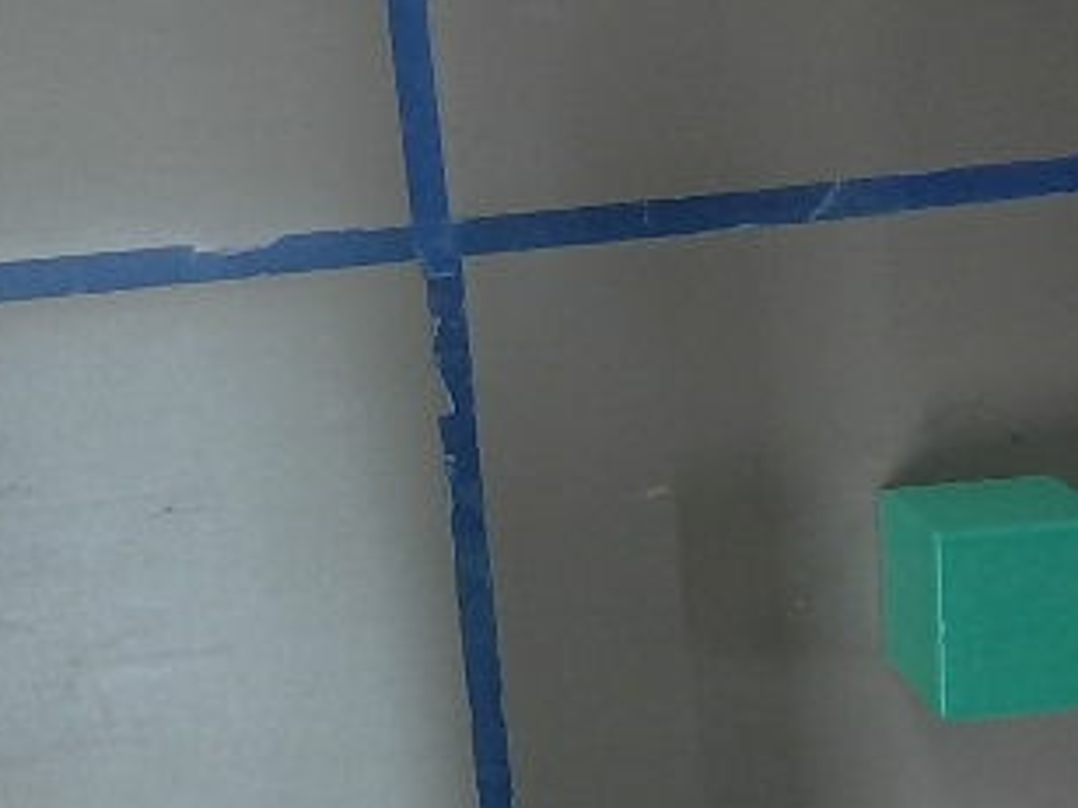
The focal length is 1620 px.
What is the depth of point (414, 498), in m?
0.435
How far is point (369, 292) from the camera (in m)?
0.424
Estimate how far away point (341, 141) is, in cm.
41.6
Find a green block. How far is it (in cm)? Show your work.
Position in the image: (1009, 568)
Edge pixels: (999, 479), (1014, 716)
Size in the image = sqrt((1014 - 999)^2 + (716 - 479)^2) = 237 px
True size ≈ 6.4 cm
Distance from the camera = focal length * true size / size in the image = 1620 * 6.4 / 237 = 43.7 cm
